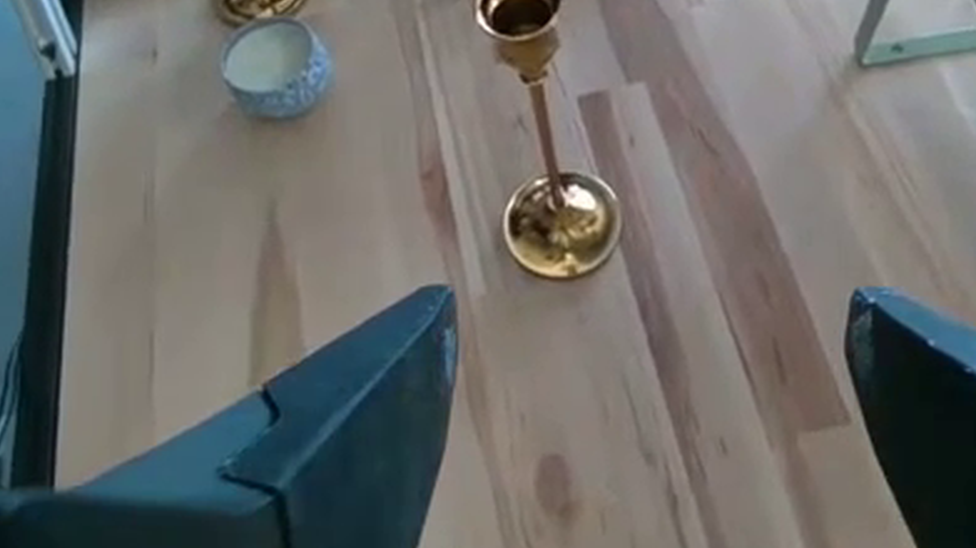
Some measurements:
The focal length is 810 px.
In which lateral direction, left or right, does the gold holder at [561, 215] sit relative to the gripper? left
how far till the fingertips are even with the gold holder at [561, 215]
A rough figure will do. 32 cm
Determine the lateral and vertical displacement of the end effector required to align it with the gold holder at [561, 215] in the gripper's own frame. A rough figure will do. 3 cm to the left; 12 cm down
